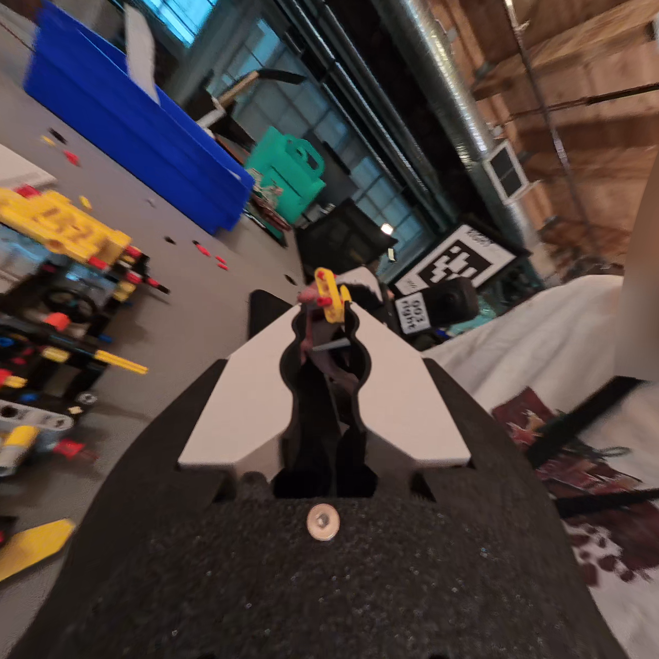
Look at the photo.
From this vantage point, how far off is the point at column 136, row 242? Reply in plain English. Close to 11.6 inches.
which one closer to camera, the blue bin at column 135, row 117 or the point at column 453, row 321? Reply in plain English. The point at column 453, row 321 sits closer.
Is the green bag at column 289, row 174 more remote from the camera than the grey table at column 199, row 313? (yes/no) yes
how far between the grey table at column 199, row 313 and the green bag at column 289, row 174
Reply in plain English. About 46.4 inches apart.
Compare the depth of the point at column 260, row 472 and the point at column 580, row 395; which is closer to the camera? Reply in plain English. That's the point at column 260, row 472.
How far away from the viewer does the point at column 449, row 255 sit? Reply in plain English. Its depth is about 31.7 inches.
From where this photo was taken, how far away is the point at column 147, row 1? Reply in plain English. 171.1 inches or so.
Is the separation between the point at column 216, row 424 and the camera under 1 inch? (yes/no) no
